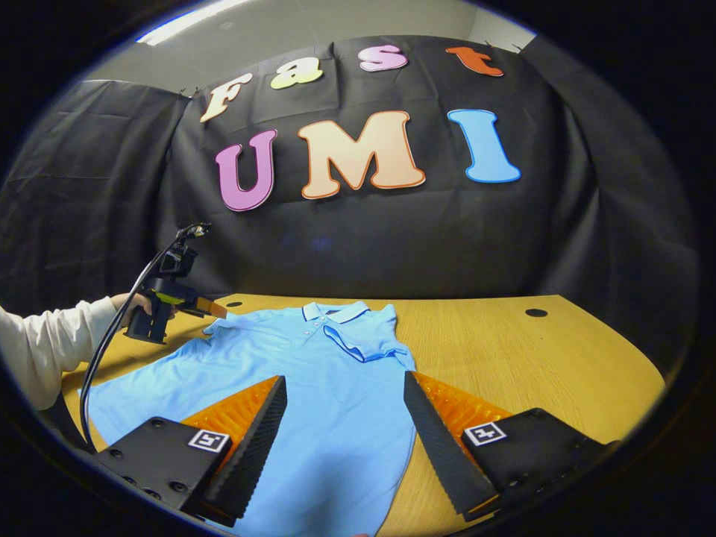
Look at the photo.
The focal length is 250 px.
<question>Work out how much farther point [397, 283] lies from the camera than point [249, 362] does.
a) 35 centimetres b) 21 centimetres</question>
<answer>a) 35 centimetres</answer>
<question>Out of point [338, 376] and point [239, 259], which is closer in?
a) point [338, 376] b) point [239, 259]</question>
<answer>a) point [338, 376]</answer>
<question>How far away does point [297, 101] sit from the point where this was shot?
a) 64 centimetres b) 117 centimetres c) 384 centimetres d) 212 centimetres</question>
<answer>a) 64 centimetres</answer>
<question>Report the depth value at point [340, 259].
a) 41 centimetres b) 70 centimetres c) 23 centimetres</question>
<answer>b) 70 centimetres</answer>
<question>Quick sanity check: point [361, 189] more than 110 centimetres out from the camera?
a) Yes b) No</question>
<answer>b) No</answer>
